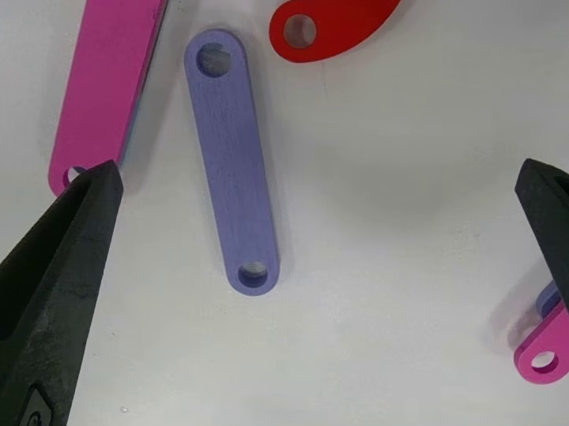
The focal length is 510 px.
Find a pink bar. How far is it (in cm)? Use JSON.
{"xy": [98, 66], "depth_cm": 14.6}
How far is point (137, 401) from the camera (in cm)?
20.1
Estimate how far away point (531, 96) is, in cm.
15.9
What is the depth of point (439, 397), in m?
0.199
